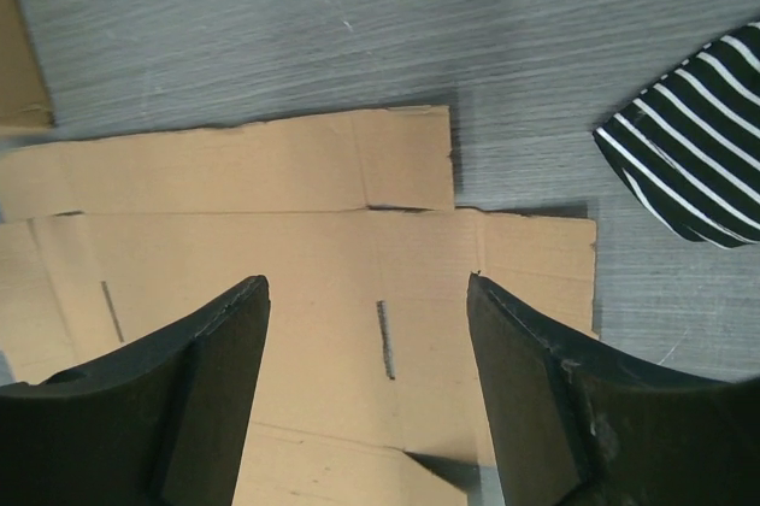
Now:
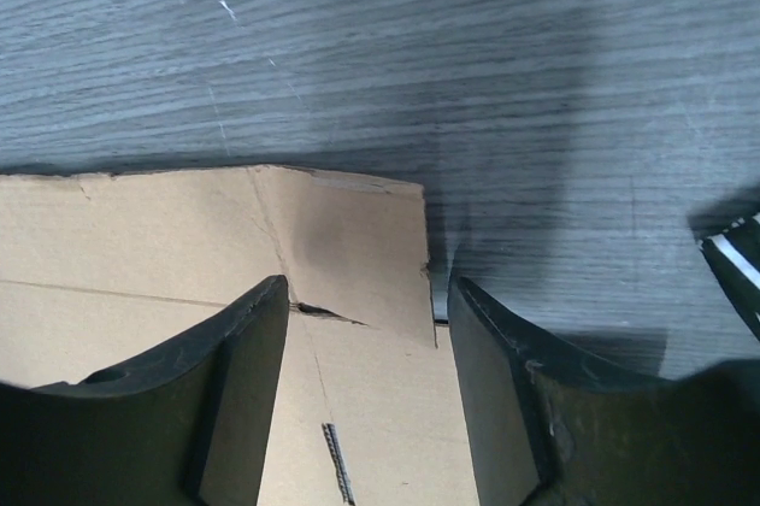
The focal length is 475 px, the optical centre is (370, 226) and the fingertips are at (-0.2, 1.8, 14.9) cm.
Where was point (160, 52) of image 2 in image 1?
[306, 50]
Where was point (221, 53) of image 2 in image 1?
[341, 49]
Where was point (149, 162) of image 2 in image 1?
[289, 114]
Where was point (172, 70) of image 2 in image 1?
[311, 59]
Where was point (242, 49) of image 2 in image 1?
[354, 47]
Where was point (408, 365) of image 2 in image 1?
[438, 241]
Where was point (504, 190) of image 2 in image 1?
[492, 117]
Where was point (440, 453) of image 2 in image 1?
[458, 314]
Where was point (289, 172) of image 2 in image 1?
[373, 111]
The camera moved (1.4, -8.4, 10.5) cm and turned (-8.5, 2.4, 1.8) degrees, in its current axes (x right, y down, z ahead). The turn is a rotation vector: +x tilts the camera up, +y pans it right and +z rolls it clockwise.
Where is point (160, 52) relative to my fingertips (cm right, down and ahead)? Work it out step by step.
In image 1: (306, 50)
Lens distortion: small
Corrected for the turn = (306, 50) rotated by (8.5, -2.4, -1.8) degrees = (273, -34)
Parallax in x = 273 - 160 = 113 px
Pixels from centre = 273 - 370 = -97 px
Depth = (focal length · move right - pixels from centre · move ahead) / parallax = (475 · 1.4 - (-97) · 10.5) / 113 = (665 - (-1018.5)) / 113 = 1683.5 / 113 = 14.9 cm
Right of the camera = (x - centre x) · depth / focal length = (160 - 370) · 14.9 / 475 = -6.6 cm
Down from the camera = (y - centre y) · depth / focal length = (52 - 226) · 14.9 / 475 = -5.5 cm
Offset = (right, down, depth) - fingertips = (-6.6, -5.5, 14.9) - (-0.2, 1.8, 14.9) = (-6.4, -7.3, 0.0) cm
Between the fingers? no
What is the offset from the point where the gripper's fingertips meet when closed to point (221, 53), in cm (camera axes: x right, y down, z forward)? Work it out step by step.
In image 1: (341, 49)
Lens distortion: small
Corrected for the turn = (341, 49) rotated by (8.5, -2.4, -1.8) degrees = (311, -36)
Parallax in x = 311 - 221 = 90 px
Pixels from centre = 311 - 370 = -59 px
Depth = (focal length · move right - pixels from centre · move ahead) / parallax = (475 · 1.4 - (-59) · 10.5) / 90 = (665 - (-619.5)) / 90 = 1284.5 / 90 = 14.3 cm
Right of the camera = (x - centre x) · depth / focal length = (221 - 370) · 14.3 / 475 = -4.5 cm
Down from the camera = (y - centre y) · depth / focal length = (53 - 226) · 14.3 / 475 = -5.2 cm
Offset = (right, down, depth) - fingertips = (-4.5, -5.2, 14.3) - (-0.2, 1.8, 14.9) = (-4.3, -7.0, -0.6) cm
Between the fingers? no
